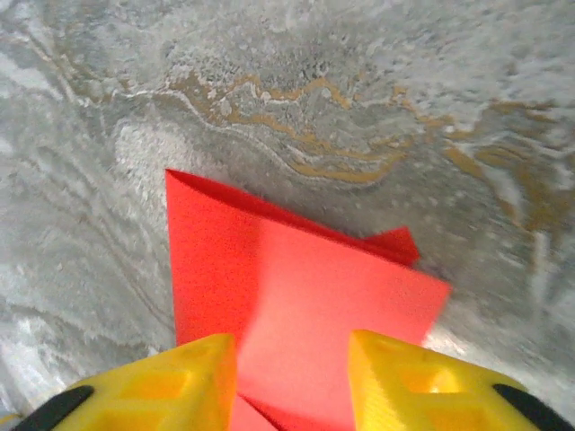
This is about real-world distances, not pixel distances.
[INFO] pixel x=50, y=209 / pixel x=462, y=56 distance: 9.4 inches.
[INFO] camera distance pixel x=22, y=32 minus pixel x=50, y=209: -1.8 inches.
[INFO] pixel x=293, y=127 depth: 4.1 inches.
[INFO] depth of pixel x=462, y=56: 2.9 inches.
